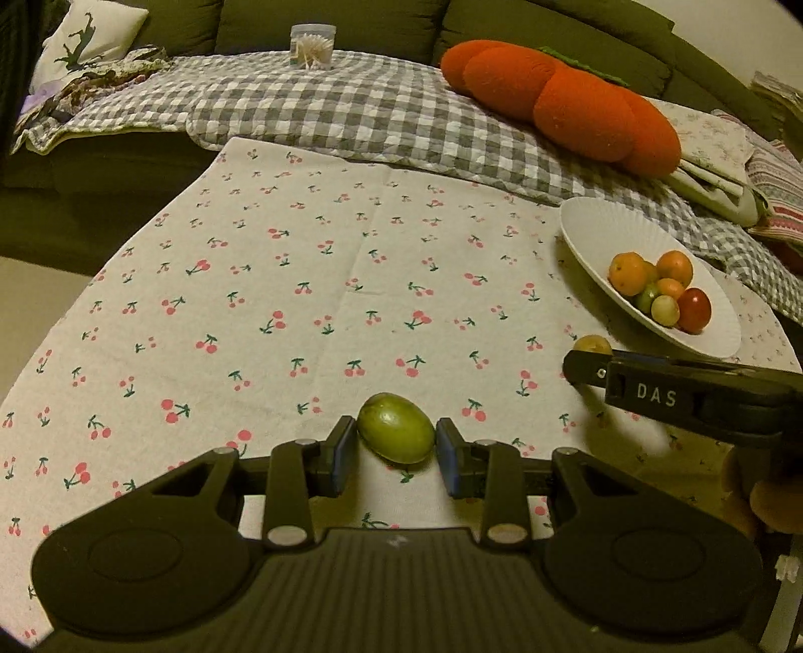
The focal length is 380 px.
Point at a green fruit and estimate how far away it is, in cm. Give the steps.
Pixel: (397, 435)
Endpoints: (380, 457), (414, 403)
Size in pixels = √((414 − 380)² + (457 − 403)²) = 64 px
True size ≈ 2.7 cm
Distance from the camera = focal length × true size ÷ size in pixels = 380 × 2.7 ÷ 64 = 16.0 cm
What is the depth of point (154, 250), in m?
0.235
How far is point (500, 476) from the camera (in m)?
0.085
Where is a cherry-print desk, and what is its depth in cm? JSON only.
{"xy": [301, 282], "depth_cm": 23.6}
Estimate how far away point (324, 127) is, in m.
0.350
